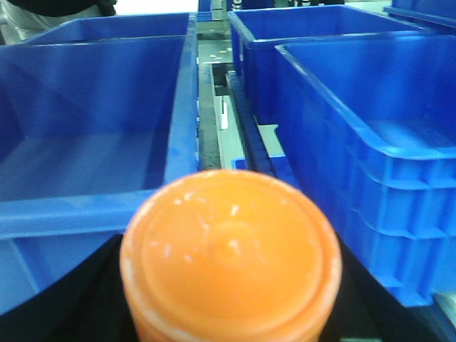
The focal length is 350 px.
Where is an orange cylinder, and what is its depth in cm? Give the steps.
Position in the image: (229, 246)
Edge pixels: (120, 255), (340, 255)
Apparent size = 340 − 120 = 220 px
Actual size ≈ 5.1 cm
Depth = focal length × actual size / apparent size = 350 × 5.1 / 220 = 8.1 cm
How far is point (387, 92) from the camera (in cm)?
64.8
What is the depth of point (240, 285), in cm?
7.4
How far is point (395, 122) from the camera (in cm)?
66.4
